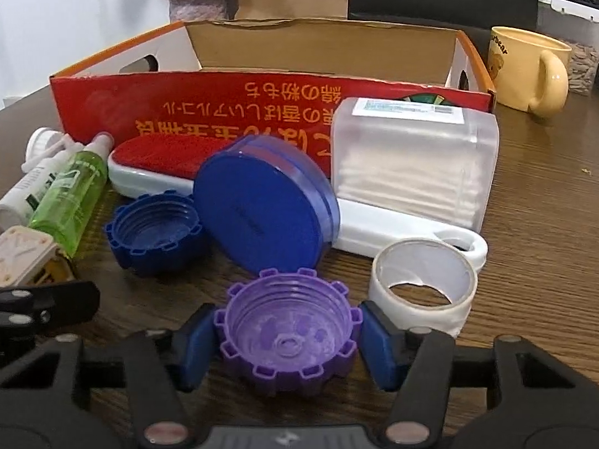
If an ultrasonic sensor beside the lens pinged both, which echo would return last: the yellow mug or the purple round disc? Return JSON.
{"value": "the yellow mug"}

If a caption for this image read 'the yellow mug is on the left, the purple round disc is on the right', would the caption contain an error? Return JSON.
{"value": "yes"}

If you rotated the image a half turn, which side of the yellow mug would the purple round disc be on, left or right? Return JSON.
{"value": "right"}

